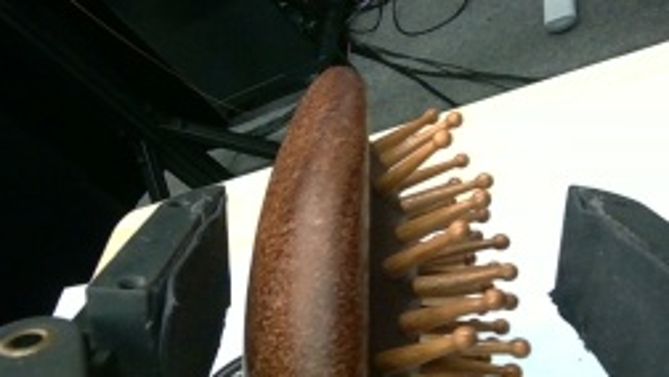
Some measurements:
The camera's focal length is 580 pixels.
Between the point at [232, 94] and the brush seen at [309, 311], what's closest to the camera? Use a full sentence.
Of the point at [232, 94] and the brush seen at [309, 311], the camera is closer to the brush seen at [309, 311].

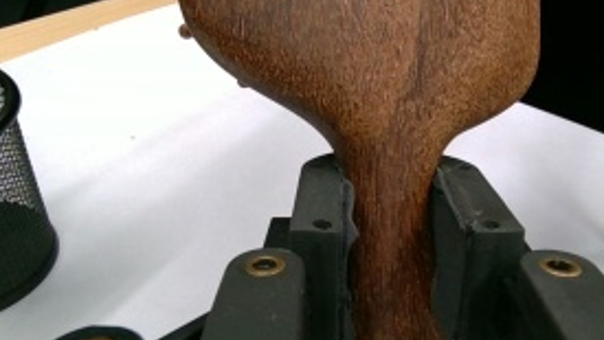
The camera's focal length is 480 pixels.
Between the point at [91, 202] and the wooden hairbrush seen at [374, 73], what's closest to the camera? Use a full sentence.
Of the point at [91, 202] and the wooden hairbrush seen at [374, 73], the camera is closer to the wooden hairbrush seen at [374, 73].

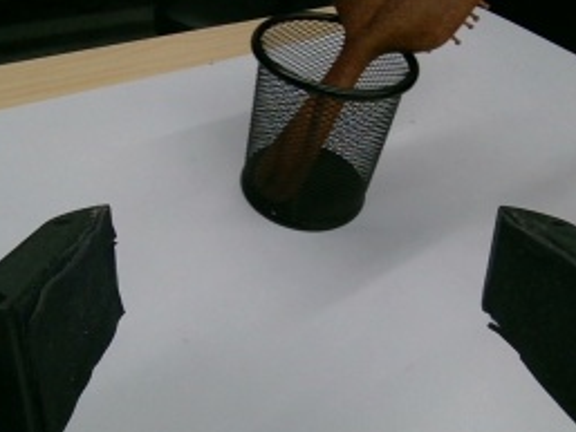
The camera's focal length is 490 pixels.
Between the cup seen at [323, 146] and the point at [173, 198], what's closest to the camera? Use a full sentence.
Of the cup seen at [323, 146] and the point at [173, 198], the camera is closer to the cup seen at [323, 146].

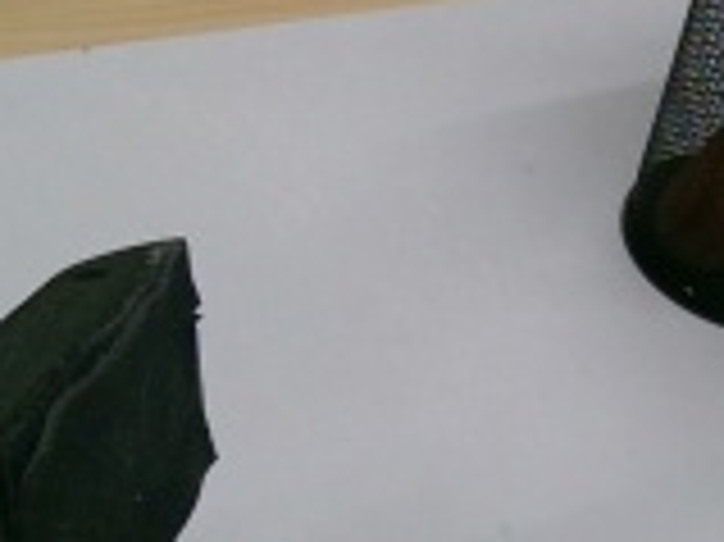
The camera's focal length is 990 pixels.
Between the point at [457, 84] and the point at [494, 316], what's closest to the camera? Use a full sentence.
Of the point at [457, 84] and the point at [494, 316], the camera is closer to the point at [494, 316].

